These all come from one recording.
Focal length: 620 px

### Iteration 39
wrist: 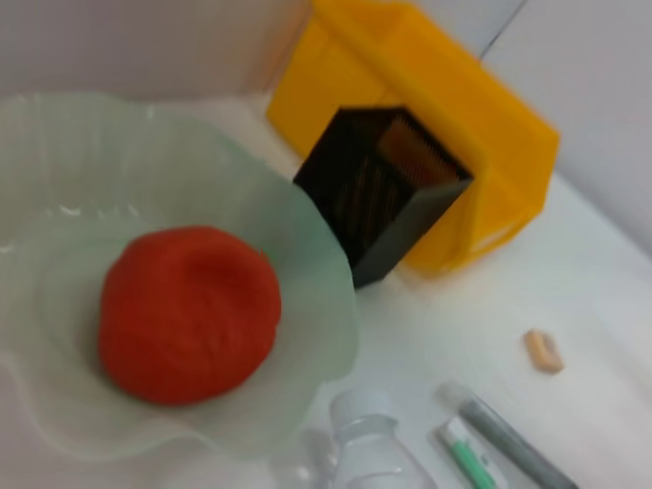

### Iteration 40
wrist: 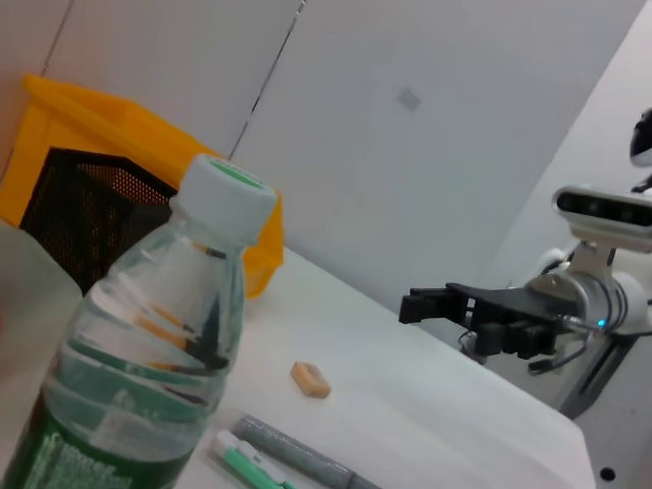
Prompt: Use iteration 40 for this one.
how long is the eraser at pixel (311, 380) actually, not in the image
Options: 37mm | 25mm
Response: 37mm

